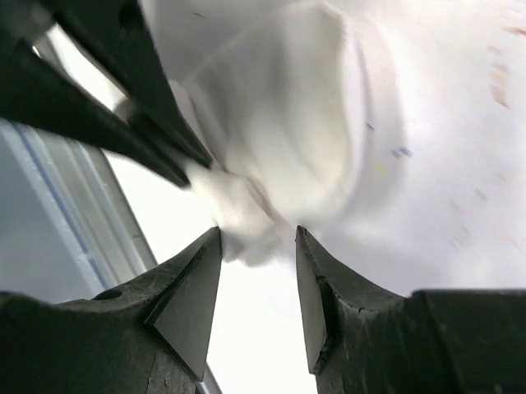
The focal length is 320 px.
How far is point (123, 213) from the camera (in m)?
0.23
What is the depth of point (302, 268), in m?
0.12
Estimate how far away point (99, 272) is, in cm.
27.6
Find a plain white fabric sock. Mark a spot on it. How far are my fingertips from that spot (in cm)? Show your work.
Where the fingertips would meet: at (258, 235), depth ≈ 14.9 cm
Plain white fabric sock: at (276, 98), depth ≈ 14.2 cm
Ahead = object depth - fingertip depth = 14.2 - 14.9 = -0.7 cm
Right of the fingertips ≈ 0.8 cm
Down from the fingertips ≈ -6.1 cm
Distance = √(ahead² + right² + down²) = √((-0.7)² + 0.8² + (-6.1)²) = 6.2 cm
